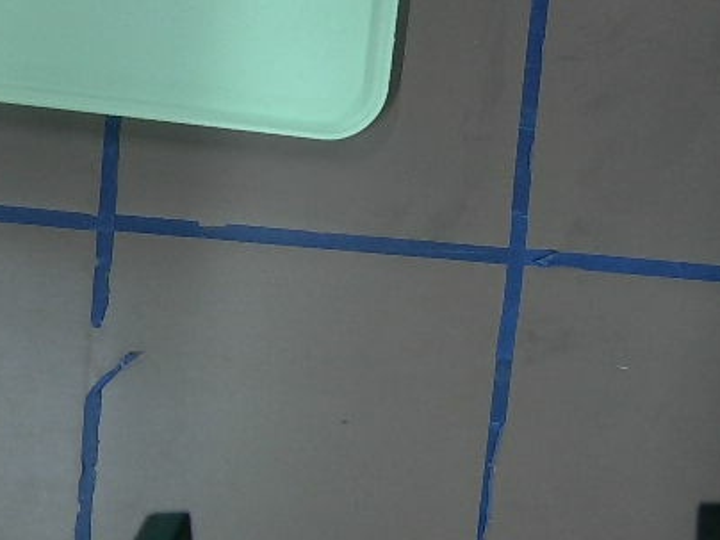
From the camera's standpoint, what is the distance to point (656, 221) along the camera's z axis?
19.19 inches

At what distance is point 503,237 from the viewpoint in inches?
19.23

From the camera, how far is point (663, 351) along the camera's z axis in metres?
0.495

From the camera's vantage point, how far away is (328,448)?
1.643ft

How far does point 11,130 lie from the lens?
1.586 feet

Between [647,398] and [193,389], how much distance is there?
272mm

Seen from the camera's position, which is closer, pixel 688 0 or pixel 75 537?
pixel 688 0

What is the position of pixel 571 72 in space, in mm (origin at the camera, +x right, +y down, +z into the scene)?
(124, -116, 479)

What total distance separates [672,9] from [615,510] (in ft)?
0.987

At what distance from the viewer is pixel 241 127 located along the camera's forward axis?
0.475m

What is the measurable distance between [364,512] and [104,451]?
0.523ft

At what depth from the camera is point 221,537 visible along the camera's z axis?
1.660ft

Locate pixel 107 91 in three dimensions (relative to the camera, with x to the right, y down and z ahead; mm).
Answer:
(-146, -103, 478)

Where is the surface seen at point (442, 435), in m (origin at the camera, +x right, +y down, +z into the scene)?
(0.050, 0.099, 0.500)

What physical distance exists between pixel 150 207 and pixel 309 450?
0.564 feet

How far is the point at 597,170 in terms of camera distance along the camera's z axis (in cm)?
48.4

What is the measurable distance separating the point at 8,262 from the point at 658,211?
0.385 meters

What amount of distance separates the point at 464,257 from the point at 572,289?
68mm

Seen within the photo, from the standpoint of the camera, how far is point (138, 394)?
49.8cm
